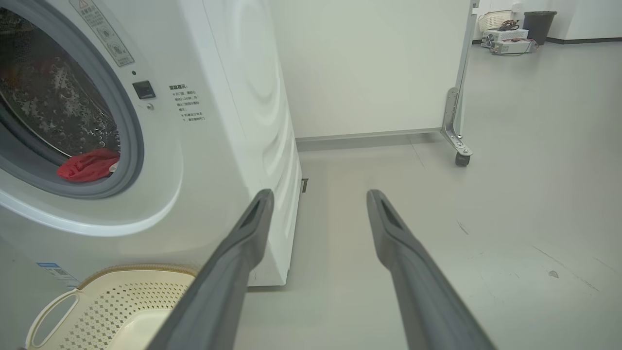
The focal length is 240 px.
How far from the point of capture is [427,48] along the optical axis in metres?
0.731

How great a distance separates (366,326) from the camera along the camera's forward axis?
0.448 metres

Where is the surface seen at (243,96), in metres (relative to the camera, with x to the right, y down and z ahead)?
(-0.097, -0.144, 0.361)

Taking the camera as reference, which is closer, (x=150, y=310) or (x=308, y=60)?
(x=150, y=310)

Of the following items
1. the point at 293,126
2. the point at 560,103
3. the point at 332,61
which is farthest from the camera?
the point at 560,103

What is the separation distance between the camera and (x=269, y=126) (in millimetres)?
495

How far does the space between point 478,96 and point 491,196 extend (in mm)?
922

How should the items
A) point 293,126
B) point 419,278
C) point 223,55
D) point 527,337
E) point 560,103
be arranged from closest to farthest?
point 419,278 → point 223,55 → point 527,337 → point 293,126 → point 560,103

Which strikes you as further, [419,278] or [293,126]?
[293,126]

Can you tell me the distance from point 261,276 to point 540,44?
3.746 meters

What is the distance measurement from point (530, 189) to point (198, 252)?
2.889 feet

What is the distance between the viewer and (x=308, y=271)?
0.567m

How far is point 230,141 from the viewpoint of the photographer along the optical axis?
30.8cm

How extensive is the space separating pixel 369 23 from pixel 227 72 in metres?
0.601

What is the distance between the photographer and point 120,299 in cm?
49.4

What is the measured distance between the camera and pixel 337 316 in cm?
47.2

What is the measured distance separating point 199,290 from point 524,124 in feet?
4.372

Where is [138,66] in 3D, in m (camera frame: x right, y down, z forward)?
(-0.195, -0.144, 0.271)

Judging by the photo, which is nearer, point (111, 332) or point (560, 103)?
point (111, 332)

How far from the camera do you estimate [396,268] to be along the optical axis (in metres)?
0.079

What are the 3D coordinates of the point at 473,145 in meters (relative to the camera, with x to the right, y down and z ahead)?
(0.626, -0.176, 0.886)

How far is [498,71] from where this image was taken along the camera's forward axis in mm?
1635

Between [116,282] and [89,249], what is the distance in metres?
0.084
